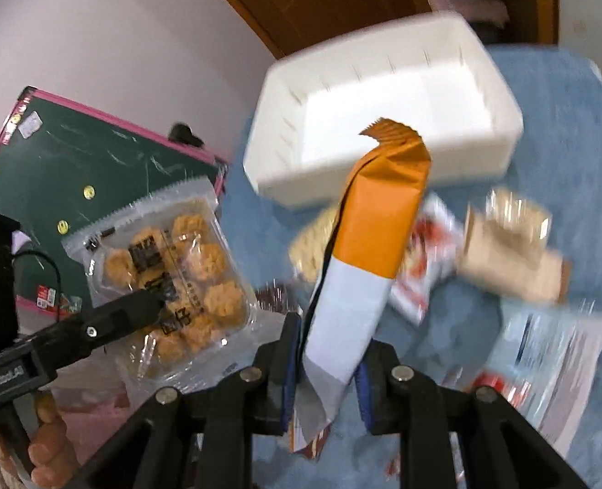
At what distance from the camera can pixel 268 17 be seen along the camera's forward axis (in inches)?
44.33

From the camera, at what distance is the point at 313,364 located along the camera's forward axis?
9.2 cm

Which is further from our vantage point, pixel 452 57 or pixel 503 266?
pixel 452 57

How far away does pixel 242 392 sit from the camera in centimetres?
7.1

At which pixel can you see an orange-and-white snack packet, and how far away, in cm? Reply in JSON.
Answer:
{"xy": [370, 252], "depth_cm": 8.7}

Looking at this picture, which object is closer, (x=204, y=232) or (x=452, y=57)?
(x=204, y=232)

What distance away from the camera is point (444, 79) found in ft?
1.06

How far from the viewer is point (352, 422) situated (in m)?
0.26

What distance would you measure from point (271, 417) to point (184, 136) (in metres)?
0.76

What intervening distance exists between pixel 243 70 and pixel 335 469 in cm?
152.5

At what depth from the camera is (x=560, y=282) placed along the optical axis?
16.9cm

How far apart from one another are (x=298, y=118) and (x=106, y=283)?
0.40 m

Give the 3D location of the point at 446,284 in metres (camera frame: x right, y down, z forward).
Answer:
(0.146, 0.041, 0.253)

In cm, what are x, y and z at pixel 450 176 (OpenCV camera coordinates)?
(16.9, -7.8, 28.0)

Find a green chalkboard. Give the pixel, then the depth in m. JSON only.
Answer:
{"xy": [95, 170], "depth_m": 0.539}

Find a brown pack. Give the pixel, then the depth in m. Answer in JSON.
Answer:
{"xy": [511, 252], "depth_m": 0.201}

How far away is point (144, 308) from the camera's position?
0.14 meters

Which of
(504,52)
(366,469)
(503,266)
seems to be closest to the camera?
(503,266)

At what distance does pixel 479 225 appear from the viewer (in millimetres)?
215

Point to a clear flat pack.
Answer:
(557,353)

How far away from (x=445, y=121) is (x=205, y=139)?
3.275 ft
